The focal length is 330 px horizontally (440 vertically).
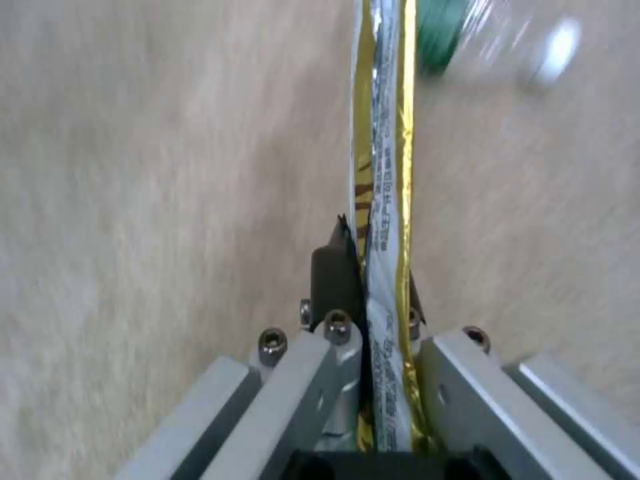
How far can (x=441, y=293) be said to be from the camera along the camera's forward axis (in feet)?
0.83

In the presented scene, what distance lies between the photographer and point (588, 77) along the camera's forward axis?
291 mm

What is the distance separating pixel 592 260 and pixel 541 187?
0.06 m

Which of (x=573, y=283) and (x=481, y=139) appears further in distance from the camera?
(x=481, y=139)

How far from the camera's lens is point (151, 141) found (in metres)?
0.30

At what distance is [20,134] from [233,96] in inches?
8.26

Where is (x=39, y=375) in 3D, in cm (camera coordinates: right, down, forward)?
(-22.7, 8.1, 25.9)

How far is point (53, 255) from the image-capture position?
282 mm

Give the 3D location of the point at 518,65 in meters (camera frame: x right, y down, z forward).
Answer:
(0.173, -0.115, 0.282)

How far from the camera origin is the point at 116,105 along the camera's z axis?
315mm

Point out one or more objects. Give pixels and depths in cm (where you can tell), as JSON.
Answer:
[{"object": "bottle", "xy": [480, 33], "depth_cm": 28.0}, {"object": "yellow-gold snack wrapper", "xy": [383, 199]}]

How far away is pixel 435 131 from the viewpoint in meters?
0.29

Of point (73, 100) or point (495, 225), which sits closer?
point (495, 225)

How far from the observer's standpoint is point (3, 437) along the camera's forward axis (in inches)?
9.84

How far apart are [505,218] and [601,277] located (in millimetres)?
76

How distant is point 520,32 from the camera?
0.939 feet

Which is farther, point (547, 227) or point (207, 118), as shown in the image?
point (207, 118)

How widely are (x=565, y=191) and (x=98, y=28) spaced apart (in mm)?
464
